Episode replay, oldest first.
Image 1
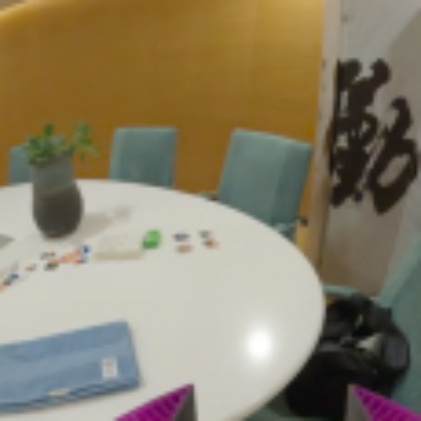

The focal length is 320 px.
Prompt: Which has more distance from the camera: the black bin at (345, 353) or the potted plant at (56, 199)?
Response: the potted plant

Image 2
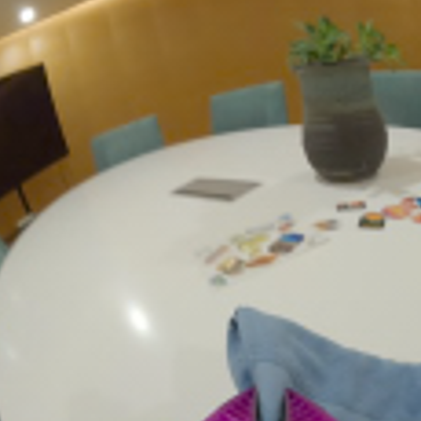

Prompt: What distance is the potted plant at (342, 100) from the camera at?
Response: 607 mm

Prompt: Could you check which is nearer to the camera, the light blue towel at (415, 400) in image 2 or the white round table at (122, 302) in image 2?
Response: the light blue towel

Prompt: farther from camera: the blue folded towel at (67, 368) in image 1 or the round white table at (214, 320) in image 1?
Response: the round white table

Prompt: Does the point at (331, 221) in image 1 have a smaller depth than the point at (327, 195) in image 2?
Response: no

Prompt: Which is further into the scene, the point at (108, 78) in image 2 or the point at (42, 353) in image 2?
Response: the point at (108, 78) in image 2

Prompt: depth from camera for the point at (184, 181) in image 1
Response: 3276 mm

